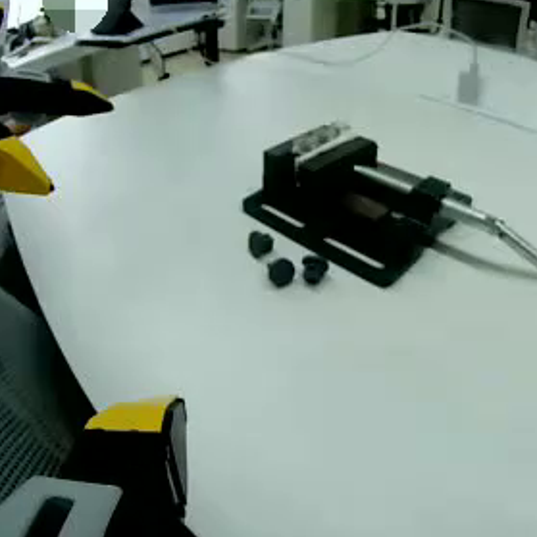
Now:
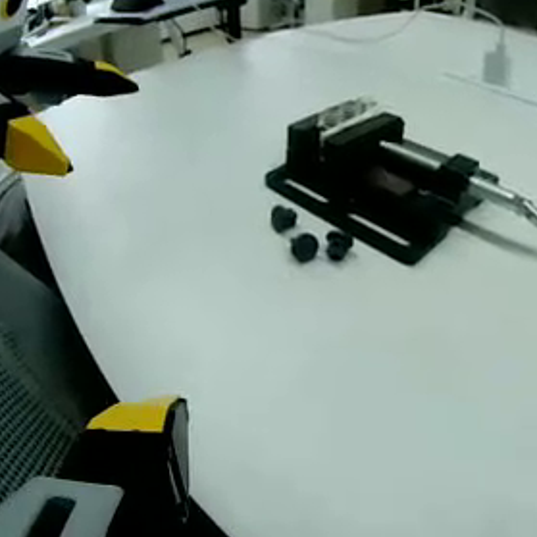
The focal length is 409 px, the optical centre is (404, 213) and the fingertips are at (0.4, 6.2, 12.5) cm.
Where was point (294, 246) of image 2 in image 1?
[271, 271]
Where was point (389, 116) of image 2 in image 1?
[363, 140]
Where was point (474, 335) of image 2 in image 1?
[450, 354]
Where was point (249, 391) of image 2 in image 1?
[233, 409]
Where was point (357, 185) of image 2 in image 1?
[332, 209]
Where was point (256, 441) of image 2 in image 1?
[244, 456]
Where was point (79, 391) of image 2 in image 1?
[66, 413]
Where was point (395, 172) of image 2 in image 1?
[369, 195]
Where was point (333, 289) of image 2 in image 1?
[312, 311]
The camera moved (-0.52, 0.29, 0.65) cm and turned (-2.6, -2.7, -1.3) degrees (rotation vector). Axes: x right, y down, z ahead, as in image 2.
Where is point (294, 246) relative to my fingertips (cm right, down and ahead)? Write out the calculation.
Match in image 1: (271, 271)
Lens distortion: small
Corrected for the turn = (271, 271) rotated by (2.6, 2.7, 1.3) degrees = (292, 249)
Disparity in y = 249 - 246 = 3 px, too small to triangulate
Estimated depth ~ 24.9 cm
Right of the camera ~ -6.9 cm
Down from the camera ~ 2.1 cm
Offset = (right, down, depth) - fingertips = (-6.9, 2.1, 24.9) - (0.4, 6.2, 12.5) = (-7.3, -4.1, 12.4) cm
If I closed now, would that point be between the fingertips? no
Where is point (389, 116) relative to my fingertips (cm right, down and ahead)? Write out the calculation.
Match in image 1: (363, 140)
Lens distortion: small
Corrected for the turn = (363, 140) rotated by (2.6, 2.7, 1.3) degrees = (384, 120)
Disparity in x = 384 - 389 = -5 px, too small to triangulate
Estimated depth ~ 34.0 cm
Right of the camera = (x - centre x) * depth / focal length = (389 - 404) * 34.0 / 409 = -1.2 cm
Down from the camera = (y - centre y) * depth / focal length = (116 - 213) * 34.0 / 409 = -8.1 cm
Offset = (right, down, depth) - fingertips = (-1.2, -8.1, 34.0) - (0.4, 6.2, 12.5) = (-1.6, -14.3, 21.5) cm
If I closed now, would that point be between the fingertips? no
